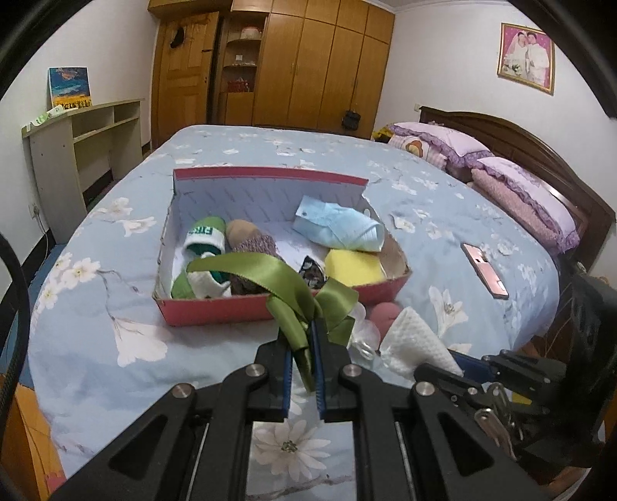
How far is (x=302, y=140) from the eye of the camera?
1011 millimetres

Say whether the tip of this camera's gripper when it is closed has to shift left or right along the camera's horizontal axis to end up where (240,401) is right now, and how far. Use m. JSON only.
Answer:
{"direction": "left", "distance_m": 0.018}

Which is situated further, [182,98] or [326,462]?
[182,98]

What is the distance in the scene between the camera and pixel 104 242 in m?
0.260

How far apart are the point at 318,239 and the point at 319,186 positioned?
0.263ft

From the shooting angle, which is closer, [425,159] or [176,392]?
[176,392]

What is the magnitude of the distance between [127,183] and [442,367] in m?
0.646

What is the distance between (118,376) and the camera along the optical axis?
0.143 meters

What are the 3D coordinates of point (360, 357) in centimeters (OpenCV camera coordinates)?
(6.2, 9.5, 21.8)

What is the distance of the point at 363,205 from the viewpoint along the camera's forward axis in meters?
0.354

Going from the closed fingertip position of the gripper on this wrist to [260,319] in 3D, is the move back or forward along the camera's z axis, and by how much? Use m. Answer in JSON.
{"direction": "forward", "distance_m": 0.101}

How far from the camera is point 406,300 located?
0.285 m

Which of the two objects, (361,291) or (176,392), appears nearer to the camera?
(176,392)

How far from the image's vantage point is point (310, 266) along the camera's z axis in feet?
0.817

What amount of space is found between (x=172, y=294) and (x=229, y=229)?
11.3 cm

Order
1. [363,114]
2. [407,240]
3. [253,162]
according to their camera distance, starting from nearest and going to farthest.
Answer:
[407,240] < [253,162] < [363,114]

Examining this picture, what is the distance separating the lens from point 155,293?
0.584 ft

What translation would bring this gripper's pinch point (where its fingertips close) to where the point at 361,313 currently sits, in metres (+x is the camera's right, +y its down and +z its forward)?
(0.063, 0.016, 0.096)

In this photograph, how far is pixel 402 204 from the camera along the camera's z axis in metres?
0.544

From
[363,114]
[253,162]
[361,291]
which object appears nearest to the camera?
[361,291]

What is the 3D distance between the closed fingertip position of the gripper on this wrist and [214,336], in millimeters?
118

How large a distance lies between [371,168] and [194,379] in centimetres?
83.2

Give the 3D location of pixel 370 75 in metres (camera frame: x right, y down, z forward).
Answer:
(0.940, -2.450, 2.261)

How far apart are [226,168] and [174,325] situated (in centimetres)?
19.4

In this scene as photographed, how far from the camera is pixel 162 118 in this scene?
2423 mm

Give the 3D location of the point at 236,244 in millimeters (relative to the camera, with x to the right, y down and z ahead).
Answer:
(-72, -22, 268)

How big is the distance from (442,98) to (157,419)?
2723 mm
